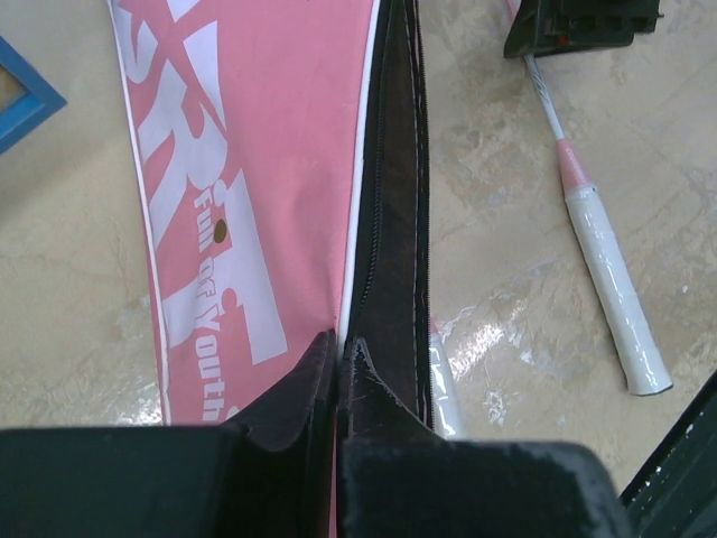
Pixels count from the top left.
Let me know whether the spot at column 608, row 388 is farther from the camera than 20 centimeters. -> Yep
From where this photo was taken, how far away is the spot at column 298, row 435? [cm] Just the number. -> 6.9
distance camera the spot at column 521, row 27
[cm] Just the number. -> 32.5
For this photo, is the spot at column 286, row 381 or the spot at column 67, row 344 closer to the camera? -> spot at column 286, row 381
